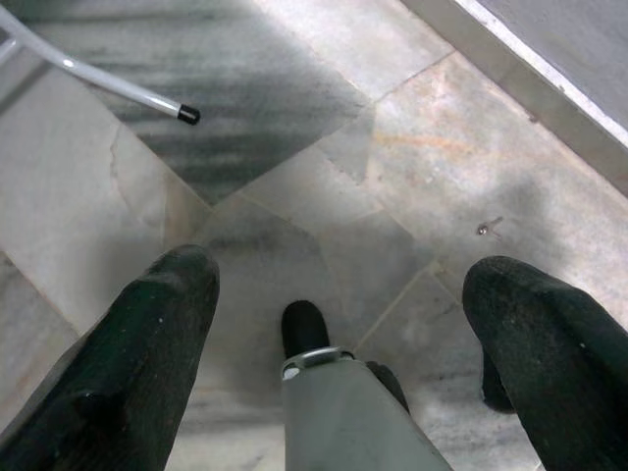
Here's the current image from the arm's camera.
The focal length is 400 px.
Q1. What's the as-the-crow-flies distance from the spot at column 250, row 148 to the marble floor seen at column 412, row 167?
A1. 27.5 cm

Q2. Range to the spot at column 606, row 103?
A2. 56.7 cm

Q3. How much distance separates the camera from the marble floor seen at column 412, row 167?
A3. 66.9 cm

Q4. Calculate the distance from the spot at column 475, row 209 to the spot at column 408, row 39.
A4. 31.9 cm

